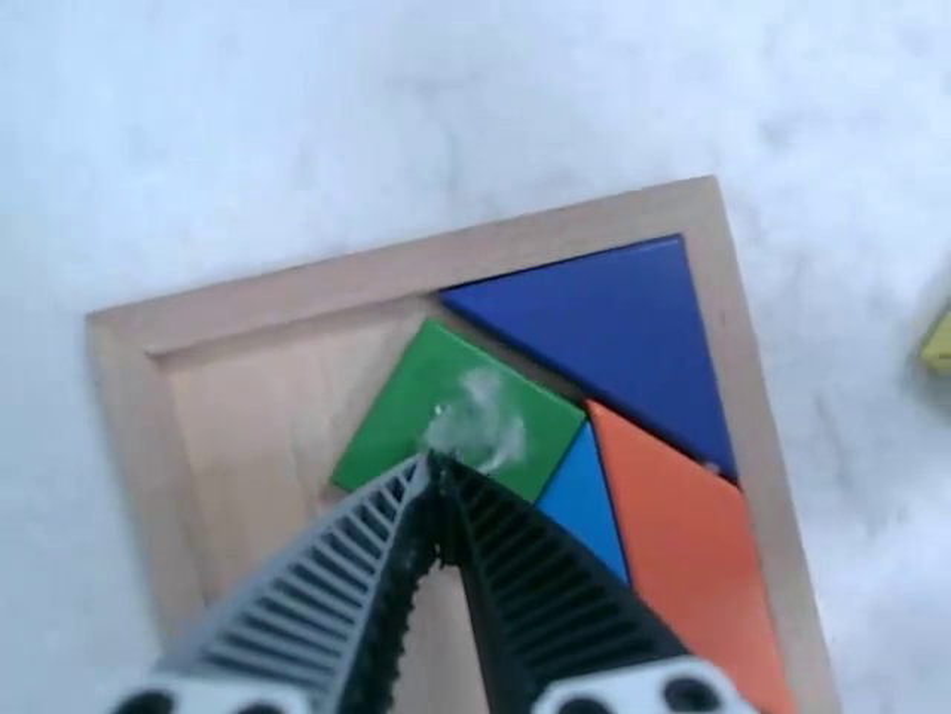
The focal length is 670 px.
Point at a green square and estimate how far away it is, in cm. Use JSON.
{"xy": [450, 394], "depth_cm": 11.7}
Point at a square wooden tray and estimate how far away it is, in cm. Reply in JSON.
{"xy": [239, 386], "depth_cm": 11.8}
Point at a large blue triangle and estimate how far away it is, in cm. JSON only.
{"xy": [609, 319], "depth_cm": 11.8}
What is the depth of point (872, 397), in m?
0.126
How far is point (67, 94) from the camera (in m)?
0.116
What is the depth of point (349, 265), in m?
0.115
